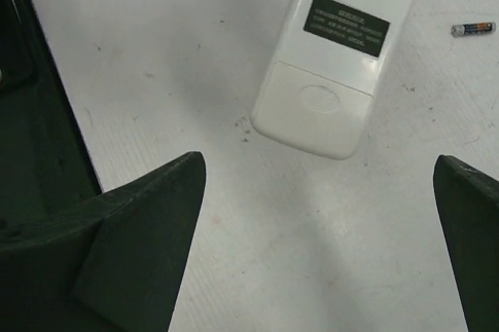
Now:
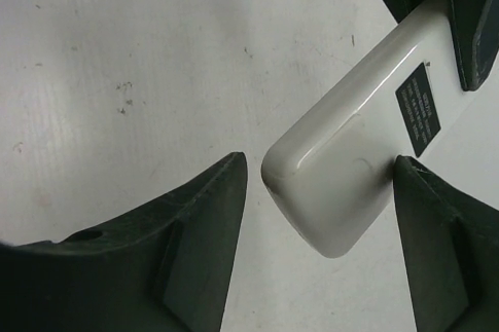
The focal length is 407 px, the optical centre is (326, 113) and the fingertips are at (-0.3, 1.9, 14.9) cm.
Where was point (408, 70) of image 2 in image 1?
[307, 8]
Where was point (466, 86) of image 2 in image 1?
out of view
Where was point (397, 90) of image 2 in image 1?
[305, 27]
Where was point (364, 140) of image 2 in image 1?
[298, 71]
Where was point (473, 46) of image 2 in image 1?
out of view
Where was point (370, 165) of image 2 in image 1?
[318, 85]
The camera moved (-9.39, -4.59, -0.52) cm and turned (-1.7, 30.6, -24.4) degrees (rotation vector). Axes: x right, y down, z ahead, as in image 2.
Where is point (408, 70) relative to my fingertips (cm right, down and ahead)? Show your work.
In image 1: (307, 8)
Lens distortion: small
Without the rotation = (307, 8) rotated by (1.7, -30.6, 24.4) degrees = (127, -72)
Disparity in x = 127 − 408 = -281 px
Pixels from centre = 127 − 326 = -199 px
Depth = (focal length × move right − pixels from centre × move ahead) ÷ disparity = (407 × (-9.39) − (-199) × (-0.52)) ÷ (-281) = (-3821.73 − 103.48) ÷ (-281) = -3925.21 ÷ (-281) = 14.0 cm
Right of the camera = (x − centre x) × depth ÷ focal length = (408 − 326) × 14.0 ÷ 407 = 2.8 cm
Down from the camera = (y − centre y) × depth ÷ focal length = (70 − 113) × 14.0 ÷ 407 = -1.5 cm
From the fingertips = (right, down, depth) − fingertips = (2.8, -1.5, 14.0) − (-0.3, 1.9, 14.9) = (3.1, -3.4, -0.9) cm
Between the fingers? no
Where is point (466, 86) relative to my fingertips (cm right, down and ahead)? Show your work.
In image 1: out of view, so can't triangulate
Estimated depth ≈ 16.2 cm
Right of the camera = (x − centre x) × depth ÷ focal length = (466 − 326) × 16.2 ÷ 407 = 5.6 cm
Down from the camera = (y − centre y) × depth ÷ focal length = (86 − 113) × 16.2 ÷ 407 = -1.1 cm
From the fingertips = (right, down, depth) − fingertips = (5.6, -1.1, 16.2) − (-0.3, 1.9, 14.9) = (5.9, -3.0, 1.3) cm
Between the fingers? no
